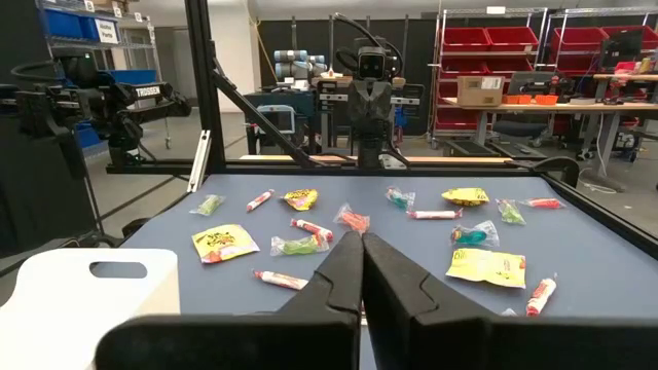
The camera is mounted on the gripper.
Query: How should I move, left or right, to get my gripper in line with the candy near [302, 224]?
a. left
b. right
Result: a. left
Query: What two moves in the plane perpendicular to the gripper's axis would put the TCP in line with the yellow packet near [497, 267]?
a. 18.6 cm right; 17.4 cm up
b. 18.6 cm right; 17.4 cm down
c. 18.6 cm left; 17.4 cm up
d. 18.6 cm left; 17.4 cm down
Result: b. 18.6 cm right; 17.4 cm down
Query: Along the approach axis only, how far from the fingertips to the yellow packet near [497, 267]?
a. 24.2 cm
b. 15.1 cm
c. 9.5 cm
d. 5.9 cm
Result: a. 24.2 cm
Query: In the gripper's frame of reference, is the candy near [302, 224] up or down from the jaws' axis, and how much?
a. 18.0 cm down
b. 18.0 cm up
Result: a. 18.0 cm down
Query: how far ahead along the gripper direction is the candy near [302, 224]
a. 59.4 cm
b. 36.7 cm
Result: b. 36.7 cm
